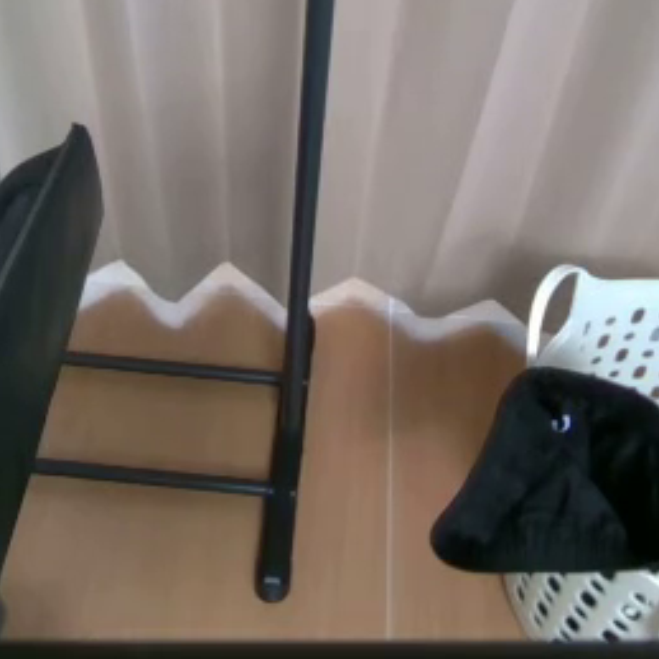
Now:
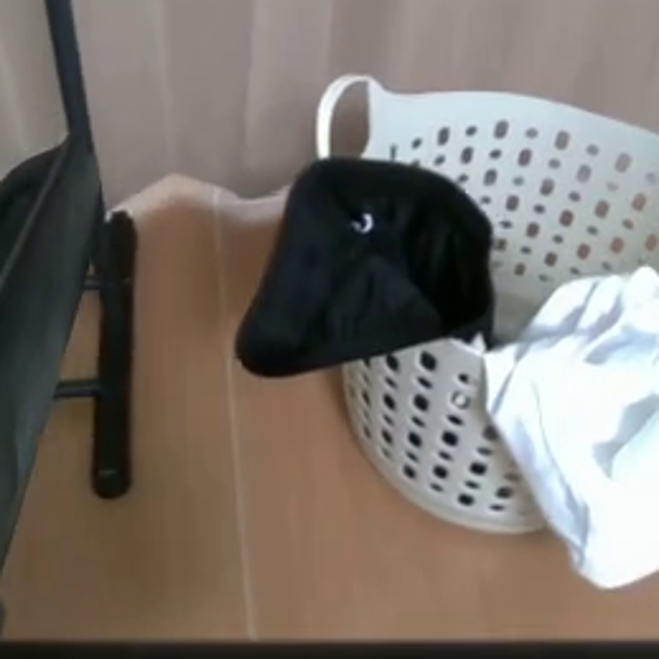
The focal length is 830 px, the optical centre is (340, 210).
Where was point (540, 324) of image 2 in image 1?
out of view
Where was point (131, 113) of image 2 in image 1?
[330, 224]
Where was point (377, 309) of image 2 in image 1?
[570, 521]
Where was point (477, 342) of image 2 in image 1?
out of view
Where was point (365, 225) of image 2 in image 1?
[563, 424]
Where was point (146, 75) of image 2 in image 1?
[350, 192]
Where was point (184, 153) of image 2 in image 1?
[369, 260]
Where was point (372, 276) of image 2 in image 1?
[568, 483]
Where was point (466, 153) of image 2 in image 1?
[657, 333]
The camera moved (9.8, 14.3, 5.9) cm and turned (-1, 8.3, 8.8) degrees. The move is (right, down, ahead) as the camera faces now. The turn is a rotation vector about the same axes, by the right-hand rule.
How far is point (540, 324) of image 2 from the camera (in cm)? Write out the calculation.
Same point in image 1: out of view, so can't triangulate
Estimated depth ≈ 71.2 cm
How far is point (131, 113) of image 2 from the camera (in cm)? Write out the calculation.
Same point in image 1: (330, 224)
Lens distortion: small
Corrected for the turn = (330, 224) rotated by (1, -8.3, -8.8) degrees = (210, 220)
Disparity in y = 220 - 113 = 107 px
Pixels from centre = 220 - 210 = 10 px
Depth = (focal length · move down - pixels from centre · move ahead) / disparity = (830 · 14.3 - 10 · 5.9) / 107 = (11869 - 59) / 107 = 11810 / 107 = 110.4 cm
